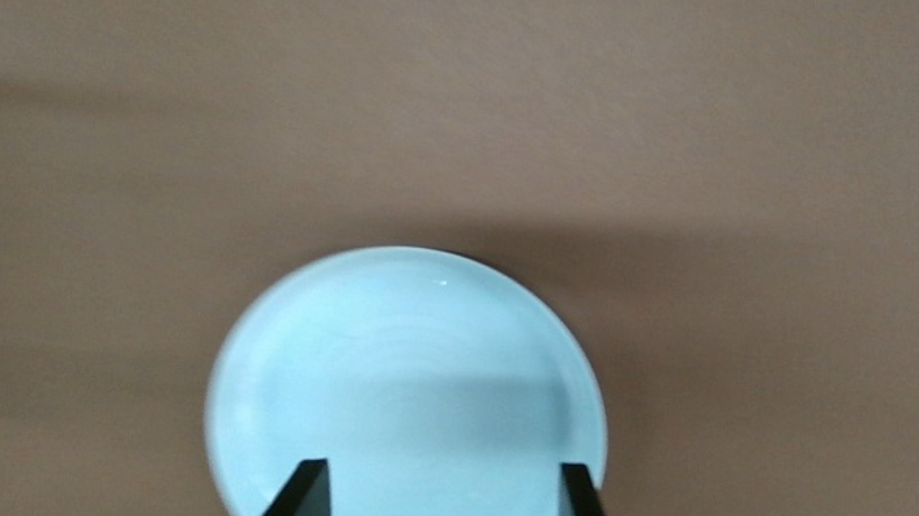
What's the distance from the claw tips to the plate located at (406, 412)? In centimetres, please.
13.5
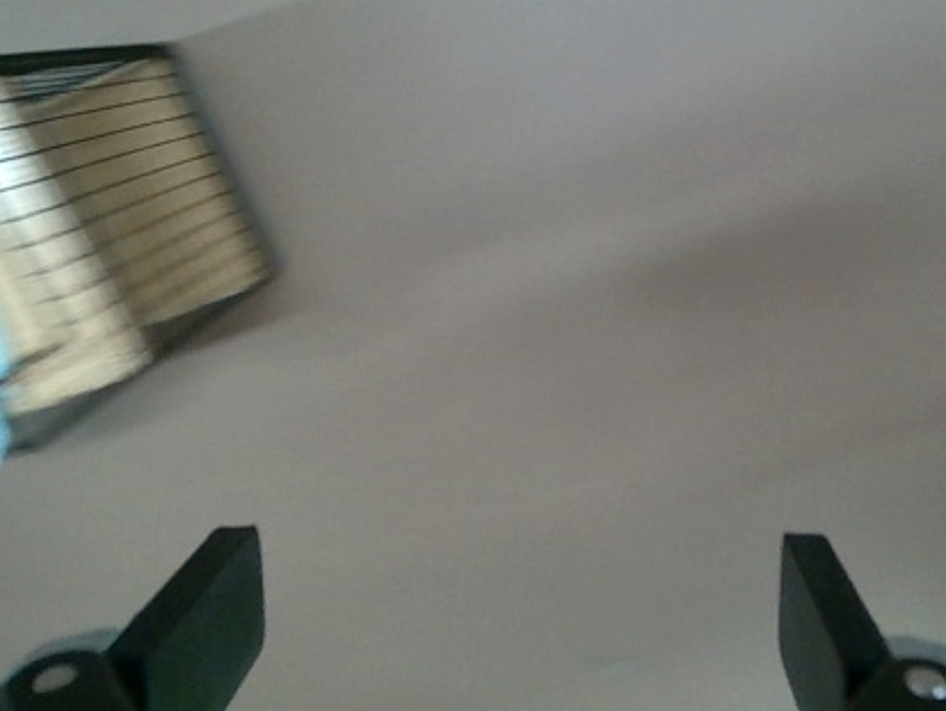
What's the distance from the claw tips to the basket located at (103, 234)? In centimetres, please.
35.5
